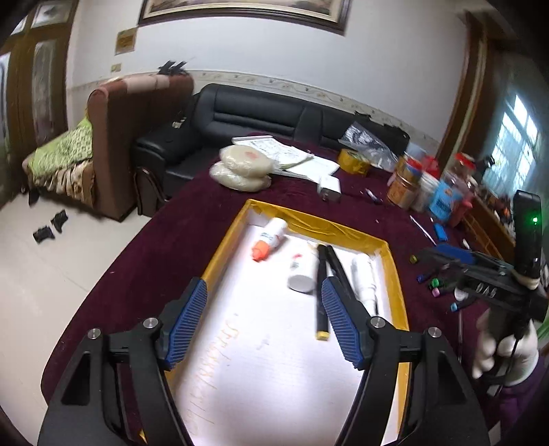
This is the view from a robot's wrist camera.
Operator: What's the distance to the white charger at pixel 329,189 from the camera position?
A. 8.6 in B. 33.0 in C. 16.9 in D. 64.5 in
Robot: C
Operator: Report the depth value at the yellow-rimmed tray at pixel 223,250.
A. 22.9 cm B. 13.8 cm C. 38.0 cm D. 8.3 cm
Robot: A
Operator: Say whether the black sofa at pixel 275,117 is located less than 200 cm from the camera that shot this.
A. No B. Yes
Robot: B
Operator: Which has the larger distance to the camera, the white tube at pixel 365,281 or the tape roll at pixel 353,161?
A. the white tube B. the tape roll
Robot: B
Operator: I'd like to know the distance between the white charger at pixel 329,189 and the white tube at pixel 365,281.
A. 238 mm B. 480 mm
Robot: A
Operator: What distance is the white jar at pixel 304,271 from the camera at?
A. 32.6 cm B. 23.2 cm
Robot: B
